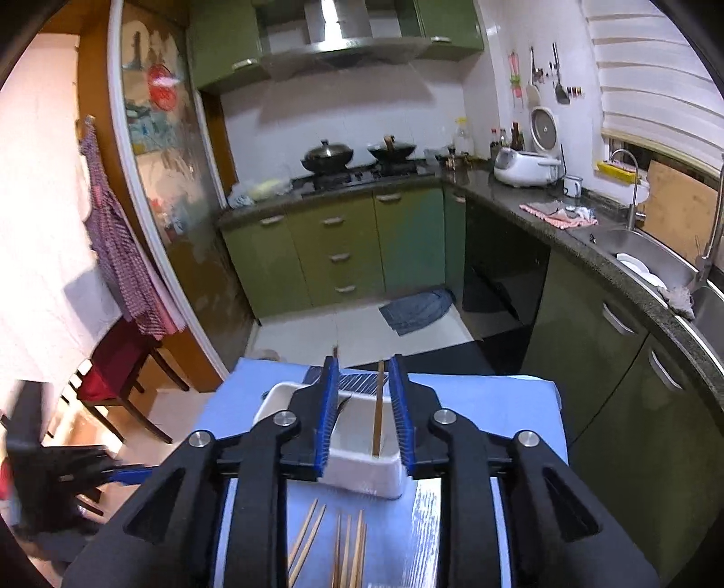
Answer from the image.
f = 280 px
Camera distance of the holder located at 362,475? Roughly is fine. That's 24 cm.
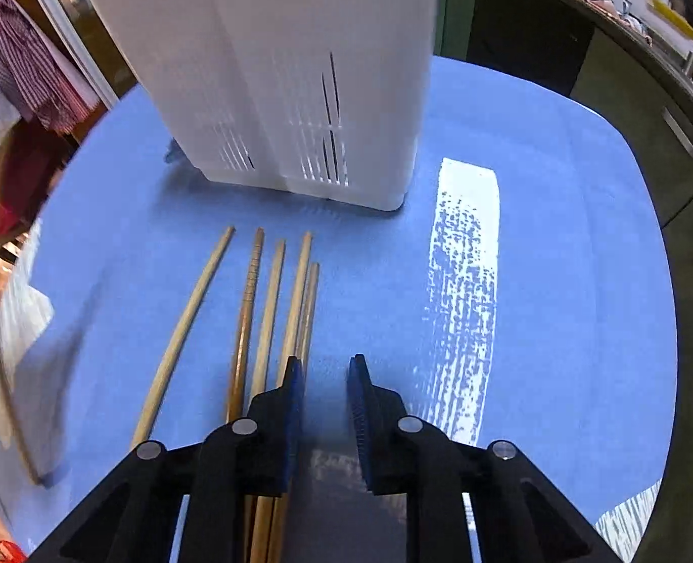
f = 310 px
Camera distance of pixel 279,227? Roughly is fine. That's 17 cm.
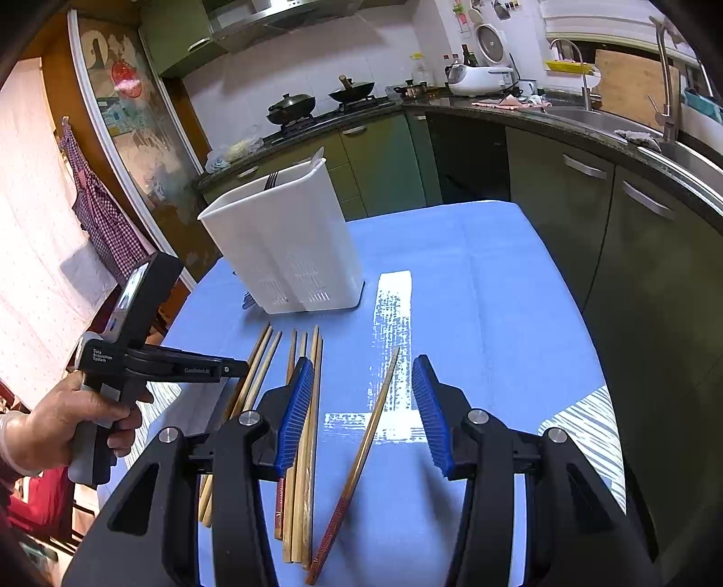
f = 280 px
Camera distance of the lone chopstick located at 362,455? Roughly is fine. That's 19 cm.
